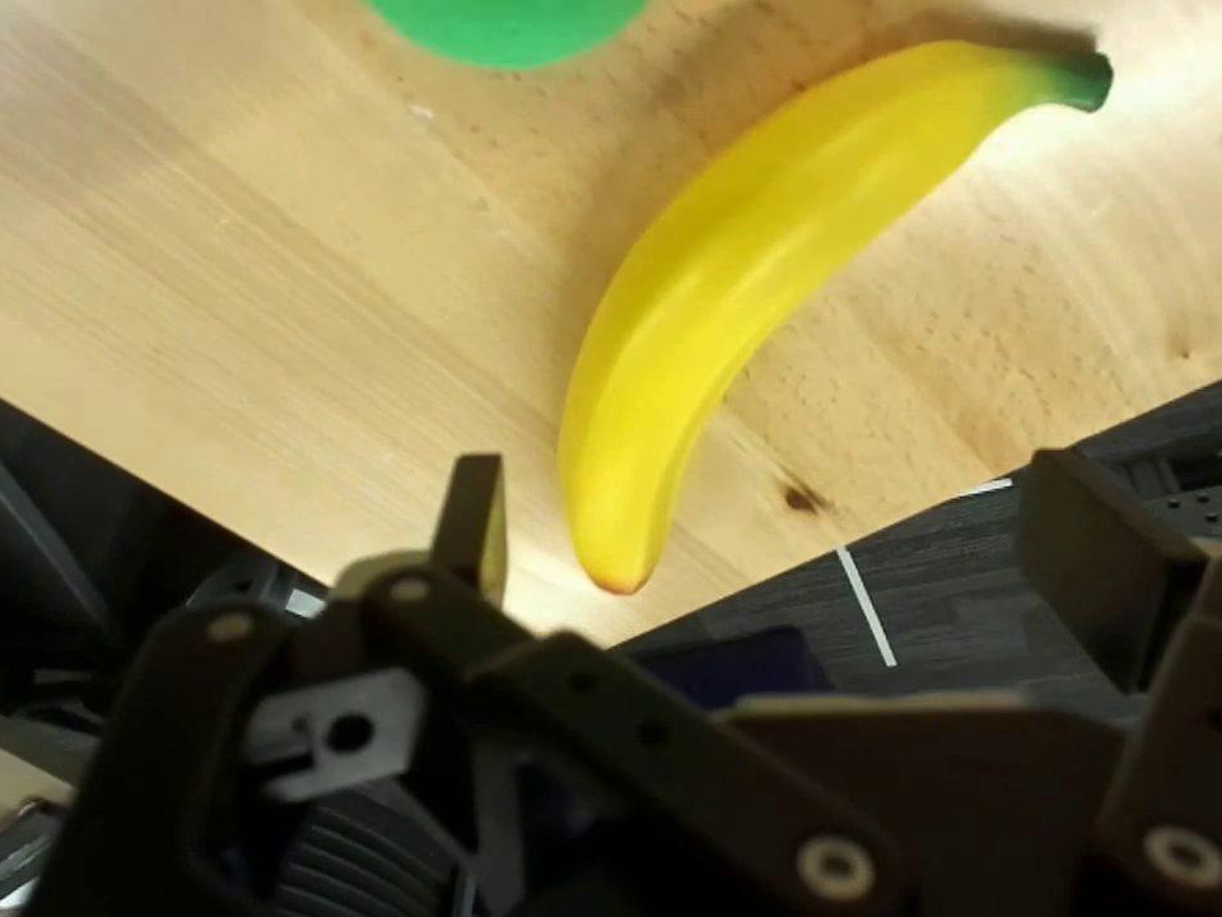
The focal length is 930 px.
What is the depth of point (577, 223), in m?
0.220
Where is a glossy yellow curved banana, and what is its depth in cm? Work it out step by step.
Position in the image: (716, 280)
Edges: (561, 493), (986, 47)
Span in pixels = sqrt((986 - 561)^2 + (493 - 47)^2) = 616 px
Physical span: about 13.6 cm
Depth = focal length * physical span / span in pixels = 930 * 13.6 / 616 = 20.5 cm
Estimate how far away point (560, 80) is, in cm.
19.9
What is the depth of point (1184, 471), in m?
1.226
